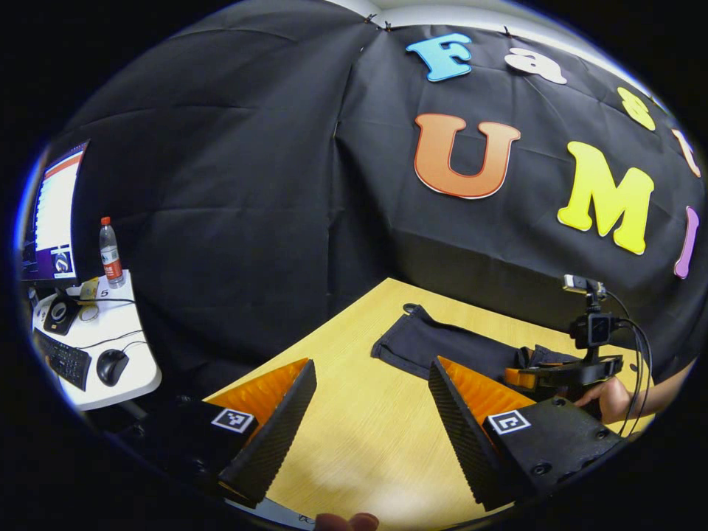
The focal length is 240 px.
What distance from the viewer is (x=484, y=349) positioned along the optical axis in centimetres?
42.8

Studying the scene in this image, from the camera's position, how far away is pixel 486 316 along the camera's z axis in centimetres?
58.3

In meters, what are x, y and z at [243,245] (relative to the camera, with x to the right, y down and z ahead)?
(-0.352, -0.071, 0.685)

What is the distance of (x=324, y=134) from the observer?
681mm

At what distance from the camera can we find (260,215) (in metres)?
0.684

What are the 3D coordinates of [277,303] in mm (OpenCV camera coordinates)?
(-273, 150, 799)

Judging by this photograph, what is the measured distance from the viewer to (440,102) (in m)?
0.533

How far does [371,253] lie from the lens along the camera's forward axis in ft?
2.666

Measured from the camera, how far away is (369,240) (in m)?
0.795

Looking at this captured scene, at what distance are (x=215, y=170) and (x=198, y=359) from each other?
74.9 centimetres

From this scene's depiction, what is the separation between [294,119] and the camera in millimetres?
614

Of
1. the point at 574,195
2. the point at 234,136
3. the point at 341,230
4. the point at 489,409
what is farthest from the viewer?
the point at 341,230

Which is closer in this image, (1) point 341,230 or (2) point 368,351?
(2) point 368,351

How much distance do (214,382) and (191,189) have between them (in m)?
0.808

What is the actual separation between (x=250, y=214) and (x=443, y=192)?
58.1cm

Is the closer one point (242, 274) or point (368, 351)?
point (368, 351)

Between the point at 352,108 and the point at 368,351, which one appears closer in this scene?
the point at 368,351

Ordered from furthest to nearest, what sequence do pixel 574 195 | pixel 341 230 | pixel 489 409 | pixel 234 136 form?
pixel 341 230, pixel 234 136, pixel 574 195, pixel 489 409

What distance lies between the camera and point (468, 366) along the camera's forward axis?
0.381 meters

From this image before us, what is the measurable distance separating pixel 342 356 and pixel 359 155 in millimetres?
656

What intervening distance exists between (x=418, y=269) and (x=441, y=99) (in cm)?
64.2

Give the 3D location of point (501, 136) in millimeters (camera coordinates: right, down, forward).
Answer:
(399, -422, 470)

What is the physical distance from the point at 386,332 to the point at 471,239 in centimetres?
37.8
